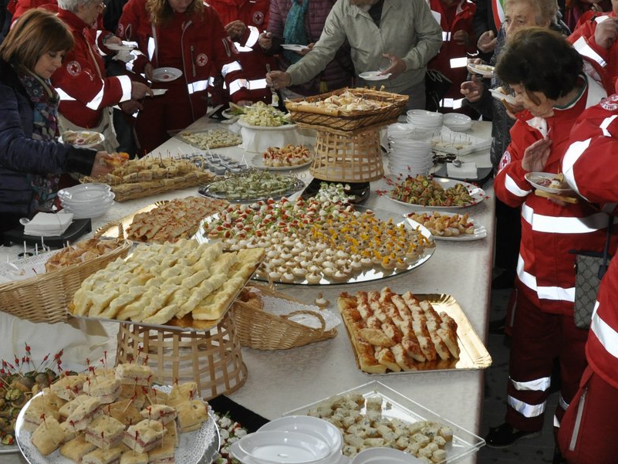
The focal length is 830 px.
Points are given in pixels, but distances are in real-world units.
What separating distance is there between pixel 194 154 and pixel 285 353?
8.01 ft

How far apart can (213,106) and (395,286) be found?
3.39 metres

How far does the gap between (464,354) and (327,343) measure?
483 mm

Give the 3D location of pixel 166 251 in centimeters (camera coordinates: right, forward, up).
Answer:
(-47, 282, -6)

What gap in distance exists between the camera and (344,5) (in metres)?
5.66

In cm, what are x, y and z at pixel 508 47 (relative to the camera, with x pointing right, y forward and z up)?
(81, 325, 75)

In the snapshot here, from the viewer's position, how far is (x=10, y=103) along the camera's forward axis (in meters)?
3.84

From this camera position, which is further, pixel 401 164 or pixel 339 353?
pixel 401 164

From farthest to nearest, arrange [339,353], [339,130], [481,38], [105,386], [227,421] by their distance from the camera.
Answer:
[481,38], [339,130], [339,353], [227,421], [105,386]

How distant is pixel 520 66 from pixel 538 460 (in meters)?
1.98

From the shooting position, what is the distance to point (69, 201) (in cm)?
388

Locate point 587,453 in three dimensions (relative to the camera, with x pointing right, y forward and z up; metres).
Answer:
(0.89, 2.61, -0.71)

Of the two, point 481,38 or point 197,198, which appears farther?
point 481,38

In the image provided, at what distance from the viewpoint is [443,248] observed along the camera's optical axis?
151 inches

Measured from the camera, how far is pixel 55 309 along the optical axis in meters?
2.61

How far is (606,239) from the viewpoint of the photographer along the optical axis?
3368mm

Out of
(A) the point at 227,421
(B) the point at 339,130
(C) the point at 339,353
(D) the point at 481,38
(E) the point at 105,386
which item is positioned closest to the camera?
(E) the point at 105,386

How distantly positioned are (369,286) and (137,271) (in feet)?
3.61

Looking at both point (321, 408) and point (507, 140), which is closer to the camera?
point (321, 408)

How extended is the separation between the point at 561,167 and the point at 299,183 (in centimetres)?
176

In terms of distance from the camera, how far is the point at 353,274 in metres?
3.35

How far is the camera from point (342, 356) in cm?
287

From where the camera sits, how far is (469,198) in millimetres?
4312
